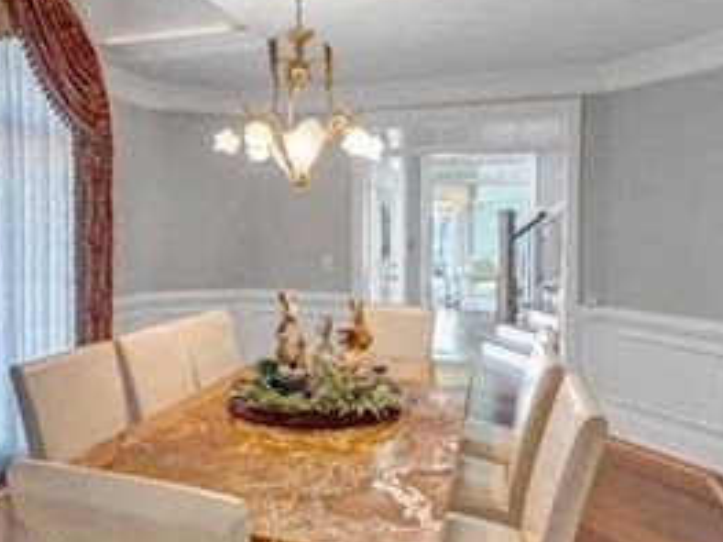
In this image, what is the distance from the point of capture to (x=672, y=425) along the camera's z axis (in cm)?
457

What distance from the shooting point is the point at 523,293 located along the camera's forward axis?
8.84 metres

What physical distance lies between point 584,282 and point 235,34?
2.81 metres

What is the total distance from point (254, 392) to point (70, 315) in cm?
212

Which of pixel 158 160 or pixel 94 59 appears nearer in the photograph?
pixel 94 59

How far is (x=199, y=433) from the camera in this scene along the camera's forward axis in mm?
2208

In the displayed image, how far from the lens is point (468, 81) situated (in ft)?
17.1

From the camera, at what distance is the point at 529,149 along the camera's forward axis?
7.25 meters

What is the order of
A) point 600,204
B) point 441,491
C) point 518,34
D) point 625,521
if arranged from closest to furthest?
point 441,491 < point 625,521 < point 518,34 < point 600,204

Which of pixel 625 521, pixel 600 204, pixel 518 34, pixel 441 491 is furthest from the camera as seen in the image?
pixel 600 204

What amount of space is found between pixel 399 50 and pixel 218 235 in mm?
2083

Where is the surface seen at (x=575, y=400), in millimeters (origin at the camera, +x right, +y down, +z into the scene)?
(529, 322, 1922)

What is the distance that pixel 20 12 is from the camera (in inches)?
131

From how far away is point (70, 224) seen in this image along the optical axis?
4076mm

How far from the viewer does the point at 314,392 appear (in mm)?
2427

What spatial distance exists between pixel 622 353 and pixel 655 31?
2006mm

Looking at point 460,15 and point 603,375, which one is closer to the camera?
point 460,15

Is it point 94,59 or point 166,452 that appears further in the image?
point 94,59

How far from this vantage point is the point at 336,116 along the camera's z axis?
2803 millimetres

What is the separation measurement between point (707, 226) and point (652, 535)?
1.87 metres

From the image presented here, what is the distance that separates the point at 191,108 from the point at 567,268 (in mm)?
2966

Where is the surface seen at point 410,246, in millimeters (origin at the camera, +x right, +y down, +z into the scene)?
(474, -284, 7766)

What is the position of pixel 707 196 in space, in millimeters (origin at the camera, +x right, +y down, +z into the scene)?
(1963, -444, 4386)
